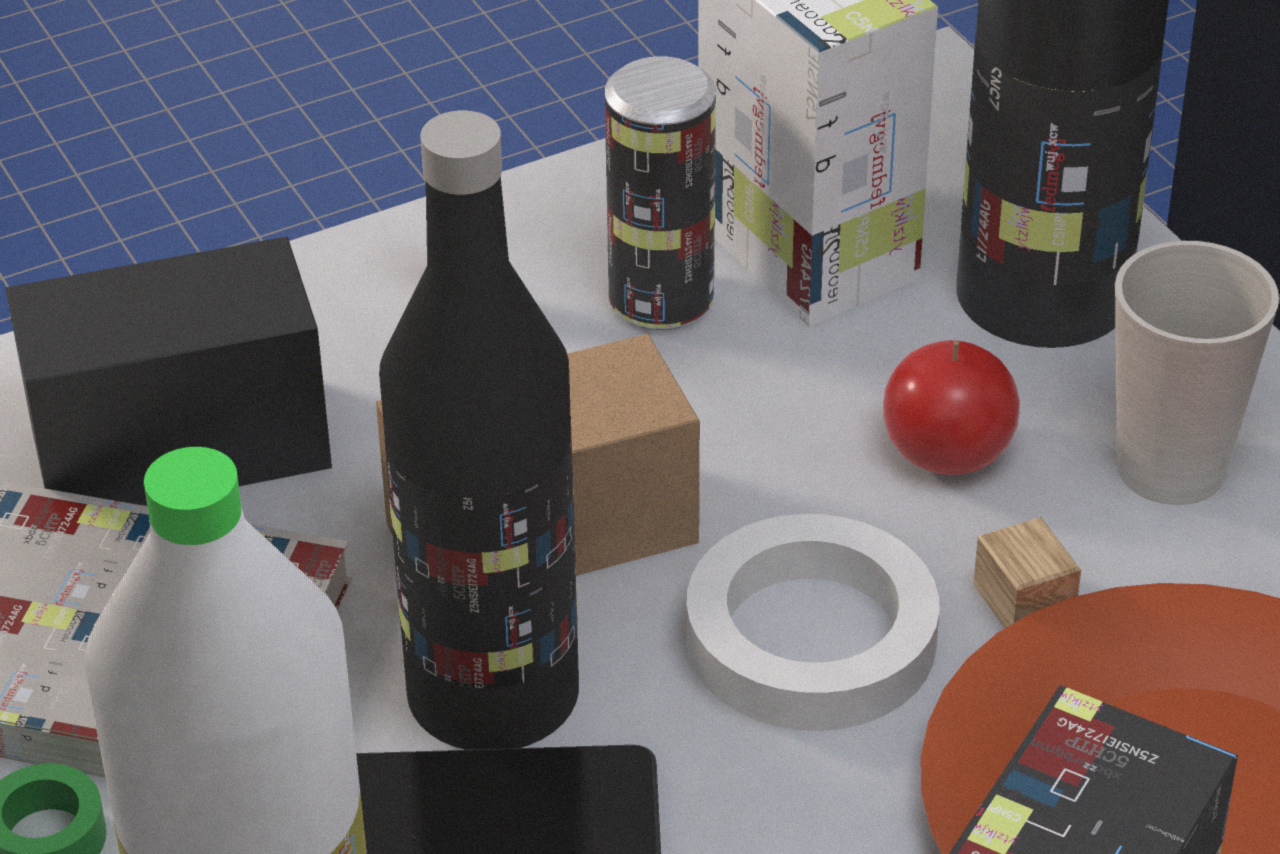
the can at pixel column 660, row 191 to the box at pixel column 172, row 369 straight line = 25 centimetres
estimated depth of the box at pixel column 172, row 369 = 139 centimetres
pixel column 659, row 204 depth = 148 centimetres
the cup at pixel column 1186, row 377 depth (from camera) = 137 centimetres
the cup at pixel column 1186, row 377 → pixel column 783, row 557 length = 20 centimetres
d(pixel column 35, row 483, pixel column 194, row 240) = 143 centimetres
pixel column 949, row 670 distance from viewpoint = 136 centimetres
